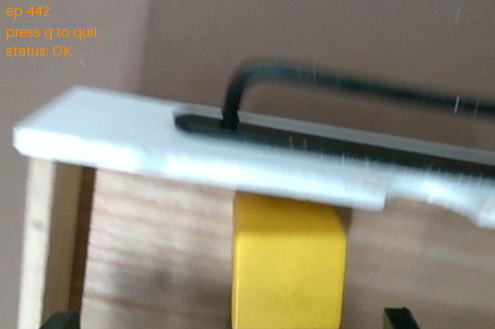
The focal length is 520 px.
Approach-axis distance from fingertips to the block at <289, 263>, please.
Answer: Approximately 6.0 centimeters
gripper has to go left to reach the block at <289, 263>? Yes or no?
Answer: No
